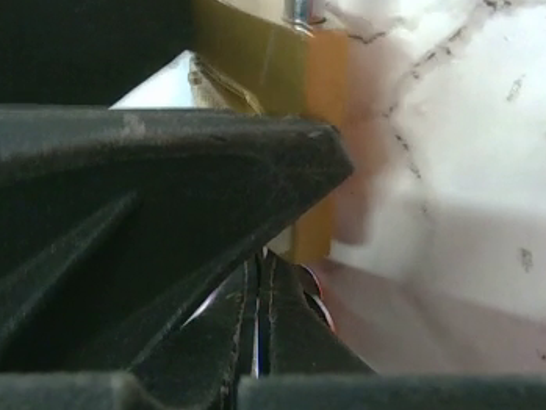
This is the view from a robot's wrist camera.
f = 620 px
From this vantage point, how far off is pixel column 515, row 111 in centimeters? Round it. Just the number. 10
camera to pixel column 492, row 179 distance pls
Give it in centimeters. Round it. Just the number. 11
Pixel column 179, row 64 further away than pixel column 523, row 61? Yes
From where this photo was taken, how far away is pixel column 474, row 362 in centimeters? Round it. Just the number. 12
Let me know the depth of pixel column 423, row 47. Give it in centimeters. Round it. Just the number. 11
